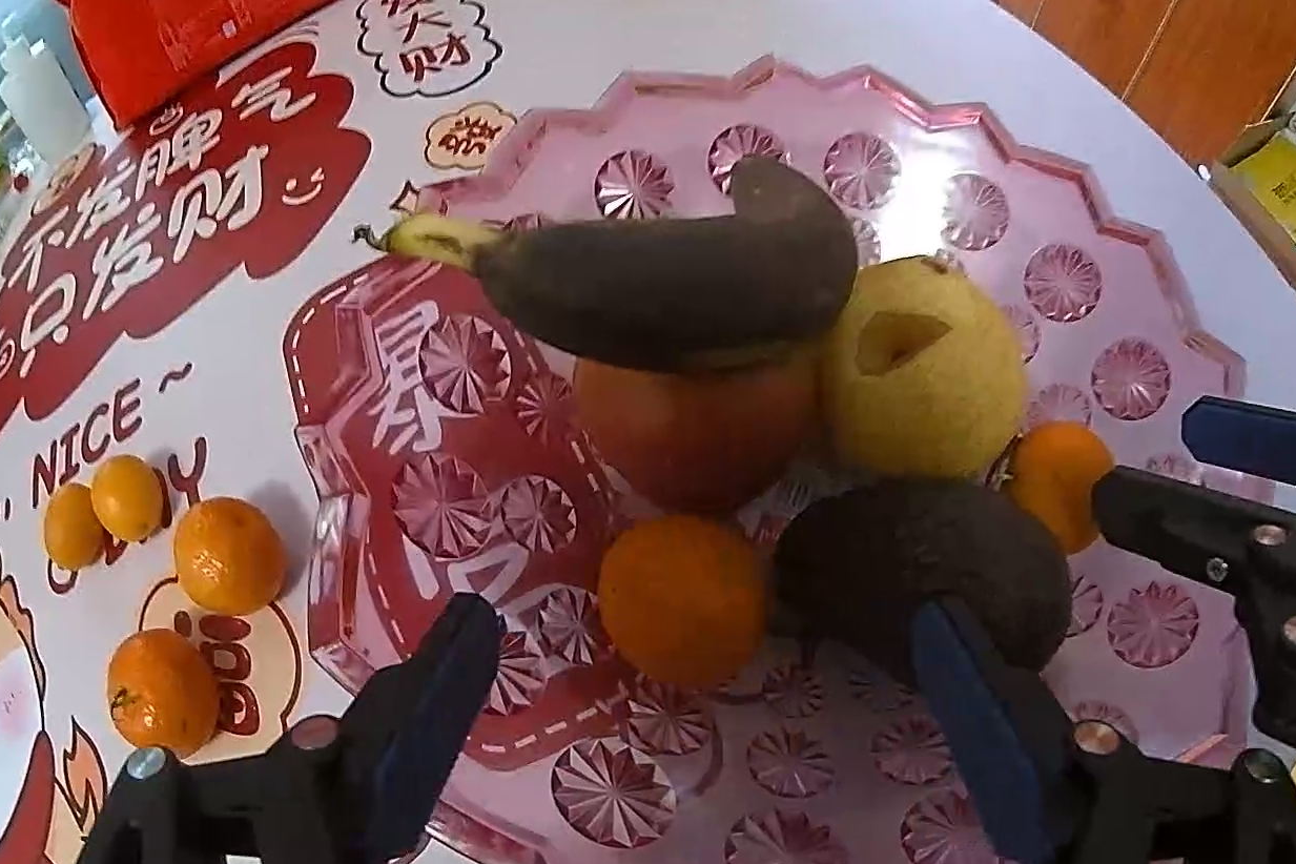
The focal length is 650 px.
- Counting objects from the left edge of the photo, would the red apple be counted before the yellow pear?
= yes
- Spin the picture half a turn in its own plane. Which side of the yellow pear is the mandarin located at (682, 601) on then, left or right?
= right
- Which half of the picture (right or left) would you mask so that the dark avocado disappears?
= right
- Pulling the dark avocado to centre it in the picture: is the trailing edge its right or left side?
= right
- For someone behind the camera facing the same way, is the pink scalloped plastic tray located at (1176, 312) on their left-hand side?
= no
